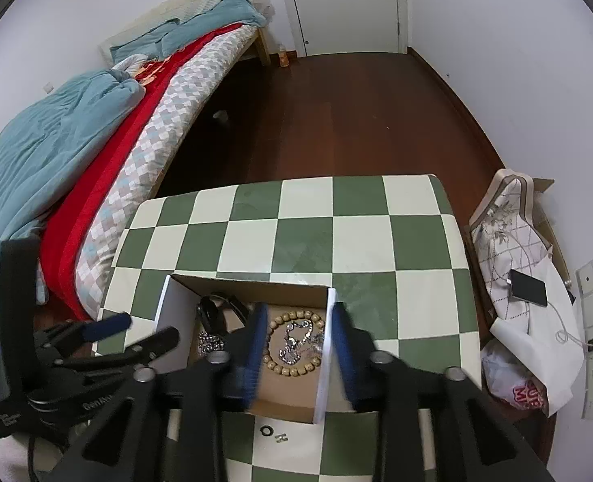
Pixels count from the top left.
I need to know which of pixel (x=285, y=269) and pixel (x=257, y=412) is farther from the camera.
pixel (x=285, y=269)
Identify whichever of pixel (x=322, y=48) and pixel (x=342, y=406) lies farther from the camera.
pixel (x=322, y=48)
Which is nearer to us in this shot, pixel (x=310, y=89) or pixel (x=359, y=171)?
pixel (x=359, y=171)
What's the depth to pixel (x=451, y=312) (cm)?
23.7
